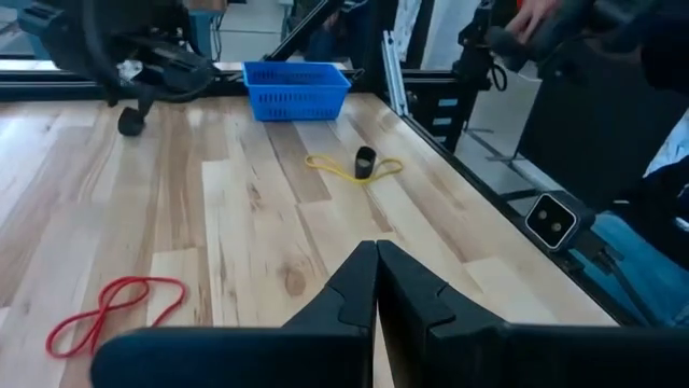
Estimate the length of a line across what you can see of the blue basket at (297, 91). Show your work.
Actual size ≈ 13.9 cm
Edges: (249, 91), (347, 91)
Size in the image = 347 − 249 = 98 px
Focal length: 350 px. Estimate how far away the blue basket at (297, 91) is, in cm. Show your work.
Depth = focal length × actual size / size in the image = 350 × 13.9 / 98 = 49.6 cm
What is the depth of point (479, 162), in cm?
217.8
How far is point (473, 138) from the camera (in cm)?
244.9
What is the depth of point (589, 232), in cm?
31.5
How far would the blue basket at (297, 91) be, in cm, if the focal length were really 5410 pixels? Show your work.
Depth = focal length × actual size / size in the image = 5410 × 13.9 / 98 = 767.3 cm
